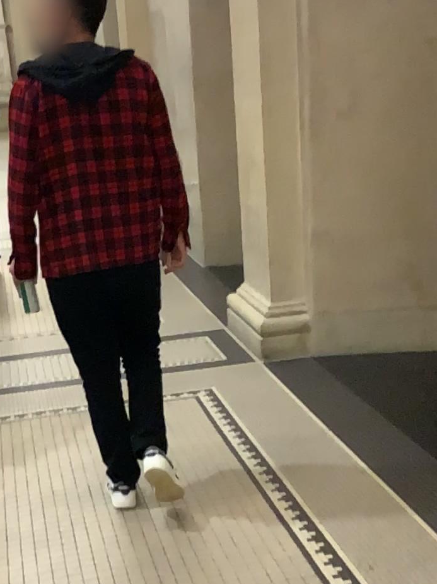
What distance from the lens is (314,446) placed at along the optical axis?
3.93 meters

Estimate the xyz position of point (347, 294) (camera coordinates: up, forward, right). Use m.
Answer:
(-0.02, 5.02, 0.63)

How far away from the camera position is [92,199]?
3102mm

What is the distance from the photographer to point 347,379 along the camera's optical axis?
15.3ft

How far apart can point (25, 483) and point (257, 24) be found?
2438 mm

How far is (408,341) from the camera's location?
199 inches

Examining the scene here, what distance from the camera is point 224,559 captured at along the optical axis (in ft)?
10.1

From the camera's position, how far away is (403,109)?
4.81 m

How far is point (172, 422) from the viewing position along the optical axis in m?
4.33

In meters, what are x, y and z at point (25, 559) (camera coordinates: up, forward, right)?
(-0.85, 3.12, -0.61)

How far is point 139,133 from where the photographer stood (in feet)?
10.3

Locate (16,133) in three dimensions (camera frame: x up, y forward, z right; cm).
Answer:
(49, 310, -62)

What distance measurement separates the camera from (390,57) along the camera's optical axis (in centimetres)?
476
